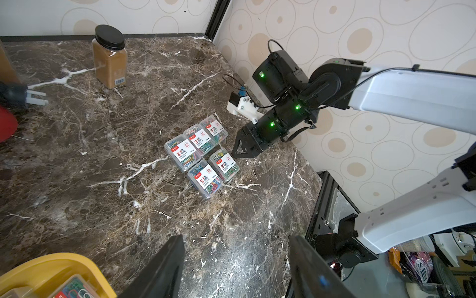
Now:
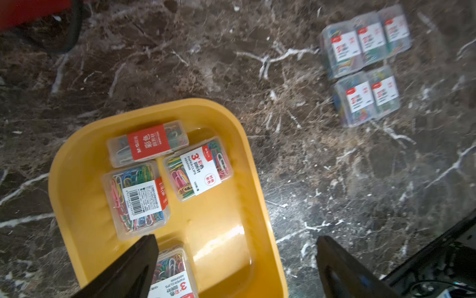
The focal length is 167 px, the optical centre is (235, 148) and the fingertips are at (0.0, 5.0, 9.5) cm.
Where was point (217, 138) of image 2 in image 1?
[76, 275]
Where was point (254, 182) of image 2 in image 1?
out of view
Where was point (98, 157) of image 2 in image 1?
out of view
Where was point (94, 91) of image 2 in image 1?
out of view
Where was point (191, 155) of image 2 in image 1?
out of view
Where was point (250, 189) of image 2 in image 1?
out of view
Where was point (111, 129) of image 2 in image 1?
out of view
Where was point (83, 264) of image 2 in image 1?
out of view
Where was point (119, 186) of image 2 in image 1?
out of view
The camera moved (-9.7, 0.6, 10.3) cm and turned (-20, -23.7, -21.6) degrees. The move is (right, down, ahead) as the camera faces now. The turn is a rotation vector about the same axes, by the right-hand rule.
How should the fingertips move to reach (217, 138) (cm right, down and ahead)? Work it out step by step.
Same point in image 1: (76, 275)
Lens distortion: small
Corrected for the turn = (76, 275) rotated by (20, 23.7, 21.6) degrees = (170, 150)
Disparity in x = 170 - 217 = -47 px
Pixels from centre = 170 - 235 = -65 px
Depth = (focal length × move right - pixels from centre × move ahead) / disparity = (167 × (-9.7) - (-65) × 10.3) / (-47) = (-1619.9 - (-669.5)) / (-47) = -950.4 / (-47) = 20.2 cm
Right of the camera = (x - centre x) × depth / focal length = (217 - 235) × 20.2 / 167 = -2.2 cm
Down from the camera = (y - centre y) × depth / focal length = (138 - 148) × 20.2 / 167 = -1.2 cm
From the fingertips = (right, down, depth) - fingertips = (-2.2, -1.2, 20.2) - (0.0, 5.0, 9.5) = (-2.2, -6.2, 10.7) cm
Would closing now pinch that exact spot? no
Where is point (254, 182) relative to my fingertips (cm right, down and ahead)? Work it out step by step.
Same point in image 1: out of view, so can't triangulate
Depth ≈ 16.6 cm
Right of the camera ≈ 1.9 cm
Down from the camera ≈ 3.2 cm
From the fingertips = (right, down, depth) - fingertips = (1.9, 3.2, 16.6) - (0.0, 5.0, 9.5) = (1.9, -1.8, 7.1) cm
Would closing now pinch that exact spot? no
